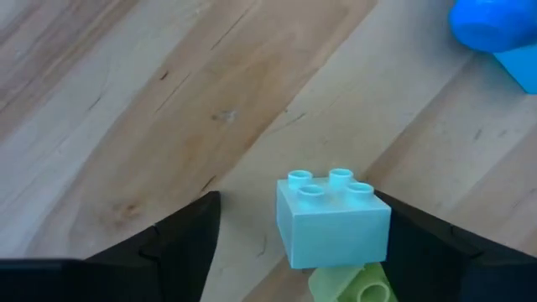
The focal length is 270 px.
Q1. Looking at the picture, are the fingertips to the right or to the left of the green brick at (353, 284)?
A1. Left.

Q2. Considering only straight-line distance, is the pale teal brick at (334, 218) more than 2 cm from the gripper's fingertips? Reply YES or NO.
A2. YES.

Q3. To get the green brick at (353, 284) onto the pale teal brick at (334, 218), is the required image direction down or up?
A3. Up.

